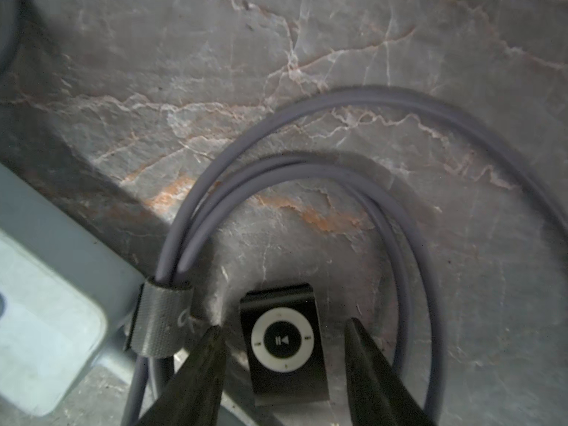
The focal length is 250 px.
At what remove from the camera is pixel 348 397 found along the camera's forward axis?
0.065 meters

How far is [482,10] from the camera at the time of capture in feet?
0.280

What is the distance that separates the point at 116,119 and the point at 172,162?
0.026 meters

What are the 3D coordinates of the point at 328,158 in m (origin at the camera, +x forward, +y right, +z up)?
(0.093, 0.017, 0.019)

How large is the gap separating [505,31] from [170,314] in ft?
0.482

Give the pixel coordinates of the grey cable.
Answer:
[314, 162]

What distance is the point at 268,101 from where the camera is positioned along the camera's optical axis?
9.1cm

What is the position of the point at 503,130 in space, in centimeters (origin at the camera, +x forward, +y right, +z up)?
(9.1, 8.0, 2.8)

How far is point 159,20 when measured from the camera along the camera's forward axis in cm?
8.8

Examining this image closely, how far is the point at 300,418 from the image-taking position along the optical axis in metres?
0.108

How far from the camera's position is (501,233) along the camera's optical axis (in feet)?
0.316

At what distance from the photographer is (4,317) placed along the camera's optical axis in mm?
75

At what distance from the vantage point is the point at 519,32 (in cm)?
8.6

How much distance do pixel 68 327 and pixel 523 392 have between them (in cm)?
17.0

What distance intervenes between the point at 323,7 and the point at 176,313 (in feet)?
0.366
